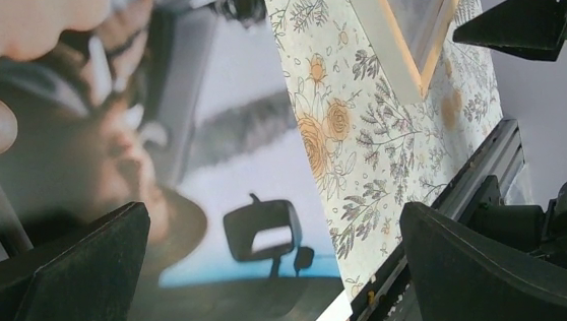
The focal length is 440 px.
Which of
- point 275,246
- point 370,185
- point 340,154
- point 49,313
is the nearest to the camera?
point 49,313

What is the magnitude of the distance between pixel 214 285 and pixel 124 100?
0.09 meters

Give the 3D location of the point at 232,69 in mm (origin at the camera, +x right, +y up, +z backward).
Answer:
(-26, 46, -221)

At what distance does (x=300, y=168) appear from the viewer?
9.96 inches

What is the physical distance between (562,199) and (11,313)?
18.57 inches

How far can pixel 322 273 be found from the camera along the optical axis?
0.26 meters

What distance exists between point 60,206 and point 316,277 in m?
0.15

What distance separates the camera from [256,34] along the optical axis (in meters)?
0.23

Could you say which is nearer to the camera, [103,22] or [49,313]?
[49,313]

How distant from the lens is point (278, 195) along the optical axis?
0.780 feet

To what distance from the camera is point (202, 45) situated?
20.8 centimetres

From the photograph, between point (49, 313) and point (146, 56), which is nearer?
point (49, 313)

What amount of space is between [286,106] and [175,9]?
81mm

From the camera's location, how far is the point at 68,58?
0.519ft

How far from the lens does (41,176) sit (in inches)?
5.82

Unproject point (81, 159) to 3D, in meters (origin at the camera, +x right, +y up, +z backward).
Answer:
(-0.074, 0.000, -0.159)

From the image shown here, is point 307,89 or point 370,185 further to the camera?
point 370,185

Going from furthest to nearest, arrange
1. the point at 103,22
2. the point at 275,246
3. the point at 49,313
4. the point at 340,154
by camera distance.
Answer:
the point at 340,154, the point at 275,246, the point at 103,22, the point at 49,313

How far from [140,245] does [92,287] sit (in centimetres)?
3.7

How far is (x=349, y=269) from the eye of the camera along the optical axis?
0.958 feet

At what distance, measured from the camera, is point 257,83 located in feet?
0.76

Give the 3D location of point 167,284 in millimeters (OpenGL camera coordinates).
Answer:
(-48, -51, -181)
